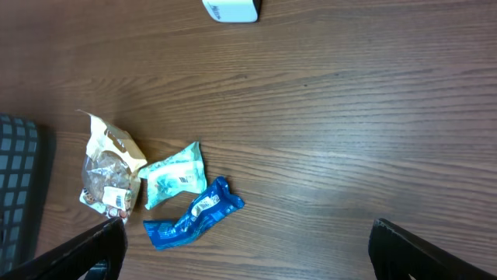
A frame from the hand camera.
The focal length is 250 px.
The pale crinkly packet seen at column 114, row 160 lies to the gripper's left.
The off-center distance of the teal packet seen at column 175, row 175 from the gripper centerline is 117 mm left.
The distance from the fingertips to the blue wrapper seen at column 216, row 203 is 296 mm.
